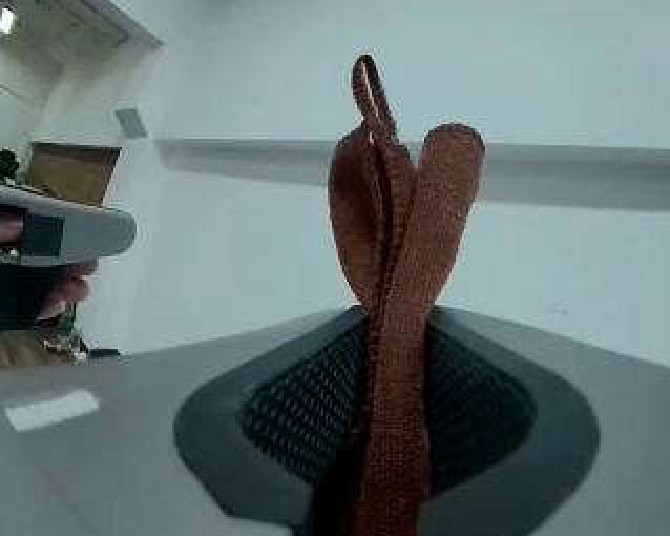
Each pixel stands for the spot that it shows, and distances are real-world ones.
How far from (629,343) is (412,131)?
96.7 cm

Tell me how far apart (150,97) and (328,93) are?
1.32 meters

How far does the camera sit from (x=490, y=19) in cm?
81.3

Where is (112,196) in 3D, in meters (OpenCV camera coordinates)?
(-1.454, -0.359, 1.905)

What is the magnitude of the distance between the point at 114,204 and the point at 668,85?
2762 millimetres

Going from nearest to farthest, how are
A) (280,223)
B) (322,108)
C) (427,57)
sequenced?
1. (427,57)
2. (322,108)
3. (280,223)

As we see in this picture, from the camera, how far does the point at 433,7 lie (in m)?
0.93

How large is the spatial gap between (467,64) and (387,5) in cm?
53.9

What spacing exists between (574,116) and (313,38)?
119.4 cm

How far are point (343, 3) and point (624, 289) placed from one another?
1669mm

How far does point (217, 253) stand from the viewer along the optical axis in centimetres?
158.2

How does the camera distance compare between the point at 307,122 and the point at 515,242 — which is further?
the point at 307,122

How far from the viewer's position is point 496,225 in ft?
3.12

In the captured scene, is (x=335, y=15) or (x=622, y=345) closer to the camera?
(x=622, y=345)

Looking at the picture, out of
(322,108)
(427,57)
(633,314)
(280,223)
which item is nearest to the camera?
(633,314)

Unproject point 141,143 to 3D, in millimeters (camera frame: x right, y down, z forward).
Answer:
(-1252, -686, 1818)

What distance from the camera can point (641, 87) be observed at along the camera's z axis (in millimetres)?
566

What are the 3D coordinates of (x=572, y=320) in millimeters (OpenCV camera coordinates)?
(690, 206, 828)

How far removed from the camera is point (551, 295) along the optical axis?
0.86m

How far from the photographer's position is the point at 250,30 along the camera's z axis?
149.6cm

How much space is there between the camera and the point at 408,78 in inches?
38.42

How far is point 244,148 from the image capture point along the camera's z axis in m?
1.50
